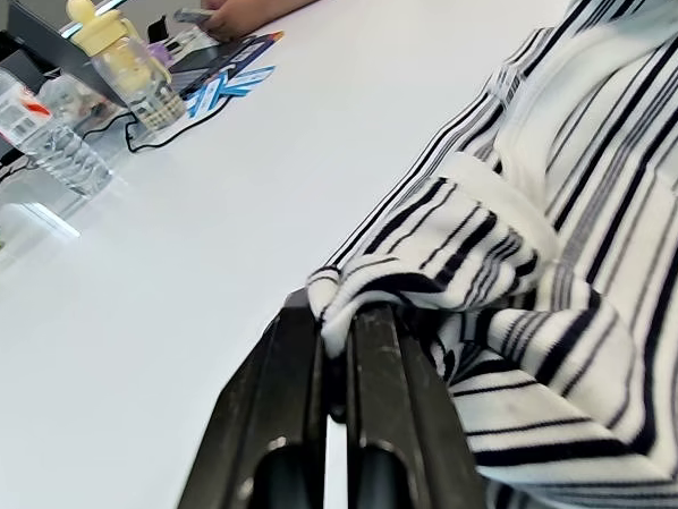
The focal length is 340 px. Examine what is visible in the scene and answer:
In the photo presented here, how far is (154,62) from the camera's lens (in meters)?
0.583

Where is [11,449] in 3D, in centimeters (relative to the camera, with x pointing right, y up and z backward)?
(-22.3, -13.3, -22.8)

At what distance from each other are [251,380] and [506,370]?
6.3 cm

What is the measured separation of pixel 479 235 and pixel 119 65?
2.132 feet

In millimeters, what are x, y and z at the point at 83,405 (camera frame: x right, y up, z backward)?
(-170, -100, -227)

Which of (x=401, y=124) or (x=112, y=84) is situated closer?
(x=401, y=124)

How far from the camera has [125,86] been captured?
1.841 ft

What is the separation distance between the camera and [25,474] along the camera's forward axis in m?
0.207

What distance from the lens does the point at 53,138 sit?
480 mm

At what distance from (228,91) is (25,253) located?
0.377m

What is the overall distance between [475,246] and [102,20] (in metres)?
0.657

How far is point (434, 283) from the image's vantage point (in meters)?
0.074

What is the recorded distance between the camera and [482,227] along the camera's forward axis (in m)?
0.094

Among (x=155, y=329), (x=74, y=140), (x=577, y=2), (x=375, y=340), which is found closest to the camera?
(x=375, y=340)

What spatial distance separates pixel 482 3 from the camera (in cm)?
38.9

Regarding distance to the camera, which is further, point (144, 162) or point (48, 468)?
point (144, 162)

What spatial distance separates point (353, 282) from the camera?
0.248ft

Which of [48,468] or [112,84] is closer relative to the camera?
[48,468]

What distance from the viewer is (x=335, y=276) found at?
3.33 inches

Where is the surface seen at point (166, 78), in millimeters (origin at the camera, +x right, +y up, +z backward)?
(-285, 289, -594)

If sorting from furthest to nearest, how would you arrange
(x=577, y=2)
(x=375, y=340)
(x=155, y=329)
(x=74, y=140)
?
(x=74, y=140)
(x=155, y=329)
(x=577, y=2)
(x=375, y=340)

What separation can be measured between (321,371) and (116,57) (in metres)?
0.662

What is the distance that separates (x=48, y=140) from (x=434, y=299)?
59.6 cm
